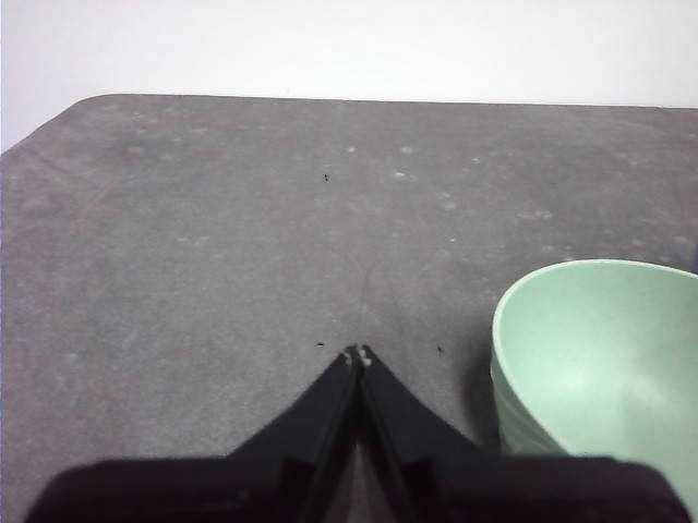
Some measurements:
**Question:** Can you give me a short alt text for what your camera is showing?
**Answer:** A pale green bowl sits at the right of a mottled grey-brown surface, with dark gripper fingers in the foreground.

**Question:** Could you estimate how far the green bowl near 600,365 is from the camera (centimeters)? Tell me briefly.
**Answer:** Depth: 27.0 centimeters.

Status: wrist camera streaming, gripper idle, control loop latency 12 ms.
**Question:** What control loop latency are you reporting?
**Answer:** The control loop latency is 12 ms.

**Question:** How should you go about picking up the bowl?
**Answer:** Open the gripper, lower one finger inside the rim and the other outside, then close gently and lift it slowly, keeping it level.

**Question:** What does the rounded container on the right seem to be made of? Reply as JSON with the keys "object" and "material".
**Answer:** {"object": "pale green bowl", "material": "probably plastic or glazed ceramic"}

